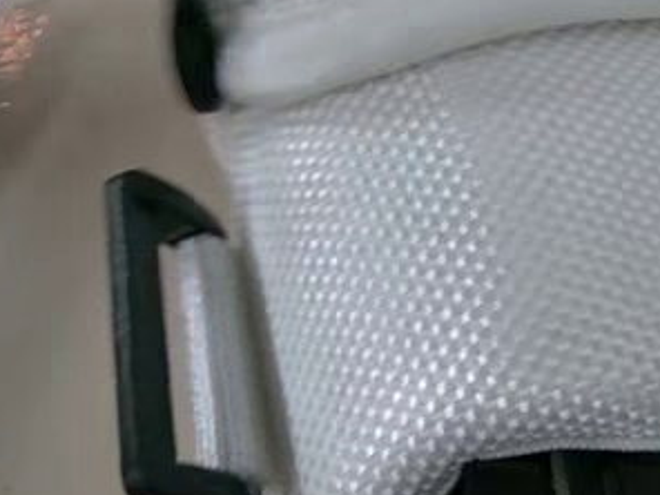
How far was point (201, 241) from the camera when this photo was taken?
92 millimetres

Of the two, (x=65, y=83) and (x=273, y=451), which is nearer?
(x=273, y=451)

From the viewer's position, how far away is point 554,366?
0.215ft

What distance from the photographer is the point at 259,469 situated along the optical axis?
0.081m

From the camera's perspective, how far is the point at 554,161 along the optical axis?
0.251 feet

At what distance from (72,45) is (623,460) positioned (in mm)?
227

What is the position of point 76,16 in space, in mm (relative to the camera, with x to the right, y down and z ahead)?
(-70, -64, 271)

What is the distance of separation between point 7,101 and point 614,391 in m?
0.215

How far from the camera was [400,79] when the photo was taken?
8.5 centimetres

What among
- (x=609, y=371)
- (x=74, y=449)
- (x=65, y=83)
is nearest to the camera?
(x=609, y=371)

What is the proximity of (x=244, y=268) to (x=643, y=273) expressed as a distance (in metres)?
0.041

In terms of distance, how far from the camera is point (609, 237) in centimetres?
7.2

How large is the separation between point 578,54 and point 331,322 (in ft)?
0.114

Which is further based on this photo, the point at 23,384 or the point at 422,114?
the point at 23,384

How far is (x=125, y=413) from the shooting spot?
0.254 feet

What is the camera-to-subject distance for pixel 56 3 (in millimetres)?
285

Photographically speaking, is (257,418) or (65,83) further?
(65,83)

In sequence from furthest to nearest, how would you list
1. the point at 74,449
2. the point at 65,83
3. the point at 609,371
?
the point at 65,83 > the point at 74,449 > the point at 609,371

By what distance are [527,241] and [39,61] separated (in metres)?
0.215

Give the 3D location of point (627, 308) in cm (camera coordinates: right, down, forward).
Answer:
(2.4, 0.5, 6.7)

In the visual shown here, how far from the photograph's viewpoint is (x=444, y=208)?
0.075 m

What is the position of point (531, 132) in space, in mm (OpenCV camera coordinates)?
(18, -10, 78)

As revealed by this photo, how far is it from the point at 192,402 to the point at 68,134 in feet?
0.503
